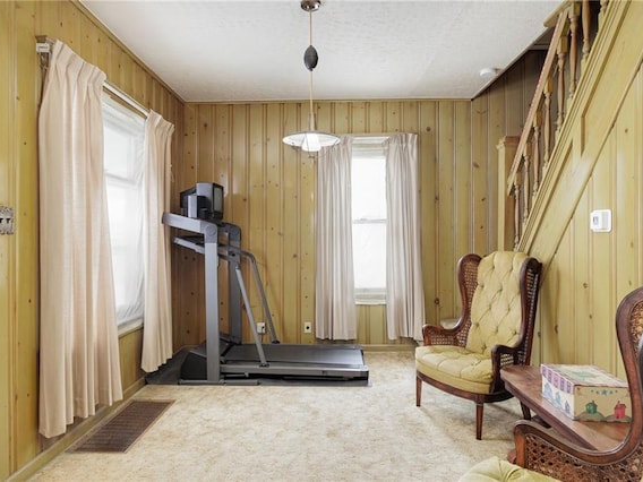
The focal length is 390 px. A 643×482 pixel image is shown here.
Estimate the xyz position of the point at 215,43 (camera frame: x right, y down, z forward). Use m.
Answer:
(-0.80, -1.49, 2.92)

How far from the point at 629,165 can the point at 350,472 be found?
206 centimetres

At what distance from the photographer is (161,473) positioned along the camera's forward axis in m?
2.06

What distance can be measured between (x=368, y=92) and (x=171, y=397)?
3317 millimetres

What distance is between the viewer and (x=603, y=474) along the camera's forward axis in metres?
1.25

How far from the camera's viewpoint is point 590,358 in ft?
6.81

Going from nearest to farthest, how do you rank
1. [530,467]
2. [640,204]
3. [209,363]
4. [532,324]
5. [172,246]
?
[530,467]
[640,204]
[532,324]
[209,363]
[172,246]

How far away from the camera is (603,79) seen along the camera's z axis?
2.00 m

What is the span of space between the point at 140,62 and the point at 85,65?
3.07 ft

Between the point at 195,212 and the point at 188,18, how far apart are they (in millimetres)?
1526

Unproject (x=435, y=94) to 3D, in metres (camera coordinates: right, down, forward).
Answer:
(1.17, -1.51, 3.97)

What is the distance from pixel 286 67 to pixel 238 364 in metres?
2.62

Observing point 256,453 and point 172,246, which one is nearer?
point 256,453

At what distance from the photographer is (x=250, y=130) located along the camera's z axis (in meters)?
4.23

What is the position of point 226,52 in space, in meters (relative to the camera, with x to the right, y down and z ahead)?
(-0.75, -1.49, 3.07)

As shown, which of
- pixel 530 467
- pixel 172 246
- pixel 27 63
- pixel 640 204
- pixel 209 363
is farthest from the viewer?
pixel 172 246

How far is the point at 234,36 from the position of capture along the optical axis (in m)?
2.82

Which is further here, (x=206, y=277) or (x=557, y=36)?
(x=206, y=277)

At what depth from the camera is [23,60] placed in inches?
80.9

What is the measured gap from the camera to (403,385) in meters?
3.26

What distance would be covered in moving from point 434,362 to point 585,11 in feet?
7.58

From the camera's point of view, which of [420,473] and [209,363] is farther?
[209,363]

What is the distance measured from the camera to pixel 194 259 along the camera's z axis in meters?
4.21
